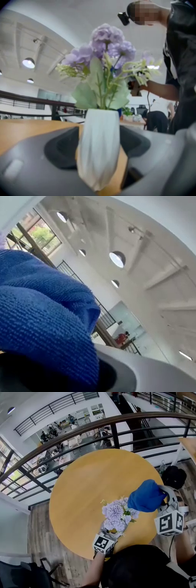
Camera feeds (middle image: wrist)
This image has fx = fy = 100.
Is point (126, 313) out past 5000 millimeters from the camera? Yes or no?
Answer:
Yes
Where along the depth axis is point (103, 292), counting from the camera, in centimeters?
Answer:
Roughly 668.7 centimeters
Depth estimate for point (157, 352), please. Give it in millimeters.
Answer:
Roughly 5630 millimeters
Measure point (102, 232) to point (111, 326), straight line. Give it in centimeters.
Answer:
Roughly 506.5 centimeters
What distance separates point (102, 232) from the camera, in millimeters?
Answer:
Roughly 4530 millimeters
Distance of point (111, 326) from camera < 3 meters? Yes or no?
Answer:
No
